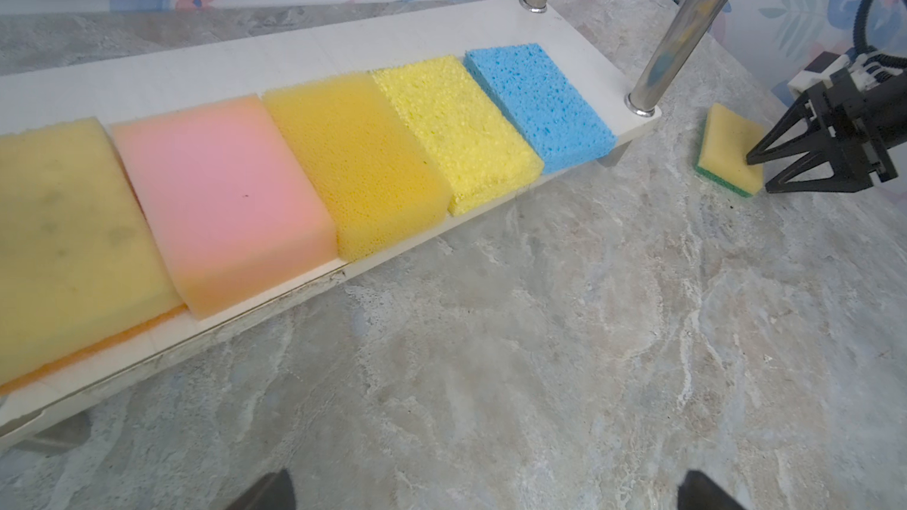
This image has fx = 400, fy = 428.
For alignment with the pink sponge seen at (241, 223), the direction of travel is left.
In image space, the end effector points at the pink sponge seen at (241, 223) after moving up.
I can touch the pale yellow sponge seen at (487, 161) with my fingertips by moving 1 centimeter to the right, 2 centimeters up and 21 centimeters forward.
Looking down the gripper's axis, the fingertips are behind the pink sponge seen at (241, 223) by 12 centimeters.
